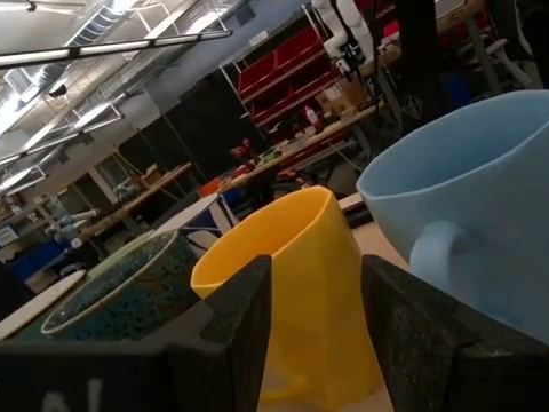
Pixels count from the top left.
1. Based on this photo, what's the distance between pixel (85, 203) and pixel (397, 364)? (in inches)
219.4 inches.
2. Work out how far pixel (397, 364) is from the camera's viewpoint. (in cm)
8.0 centimetres.
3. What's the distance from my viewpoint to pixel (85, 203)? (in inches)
198.2 inches.
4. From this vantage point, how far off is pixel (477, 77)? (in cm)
273.8 centimetres.
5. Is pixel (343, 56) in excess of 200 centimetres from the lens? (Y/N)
Y.
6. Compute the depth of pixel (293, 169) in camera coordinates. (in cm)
295.5 centimetres.
